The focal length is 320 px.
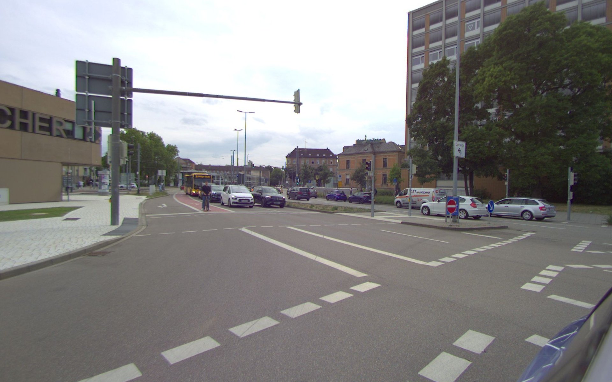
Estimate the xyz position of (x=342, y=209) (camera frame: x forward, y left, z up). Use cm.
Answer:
(2231, -286, -149)

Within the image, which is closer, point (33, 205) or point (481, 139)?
point (33, 205)

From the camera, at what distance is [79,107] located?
39.6 ft

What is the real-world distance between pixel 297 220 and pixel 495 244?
7.90 metres

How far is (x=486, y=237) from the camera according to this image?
10857 millimetres

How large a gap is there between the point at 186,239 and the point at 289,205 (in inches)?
699

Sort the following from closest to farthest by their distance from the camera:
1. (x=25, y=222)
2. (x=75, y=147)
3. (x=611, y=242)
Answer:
(x=611, y=242)
(x=25, y=222)
(x=75, y=147)

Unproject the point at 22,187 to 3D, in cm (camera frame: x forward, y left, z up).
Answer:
(2099, 1856, -1)

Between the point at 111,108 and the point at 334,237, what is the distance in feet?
32.6

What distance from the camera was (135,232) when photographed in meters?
10.7

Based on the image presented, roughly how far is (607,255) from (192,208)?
62.8 feet

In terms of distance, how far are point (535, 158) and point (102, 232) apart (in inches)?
1316

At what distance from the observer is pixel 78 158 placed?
2499 centimetres

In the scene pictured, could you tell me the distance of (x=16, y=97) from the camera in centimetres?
2053

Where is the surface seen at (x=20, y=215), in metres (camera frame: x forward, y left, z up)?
(14.49, 12.91, -1.24)

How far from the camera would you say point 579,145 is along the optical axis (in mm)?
27689

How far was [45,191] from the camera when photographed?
2249cm

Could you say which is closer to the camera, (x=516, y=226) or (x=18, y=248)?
(x=18, y=248)

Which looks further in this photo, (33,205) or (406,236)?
(33,205)

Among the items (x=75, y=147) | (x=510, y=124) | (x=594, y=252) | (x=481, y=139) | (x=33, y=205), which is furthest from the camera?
(x=510, y=124)

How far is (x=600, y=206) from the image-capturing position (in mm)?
28059

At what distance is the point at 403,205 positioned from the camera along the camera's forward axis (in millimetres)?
30787

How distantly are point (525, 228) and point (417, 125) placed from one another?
1001 inches
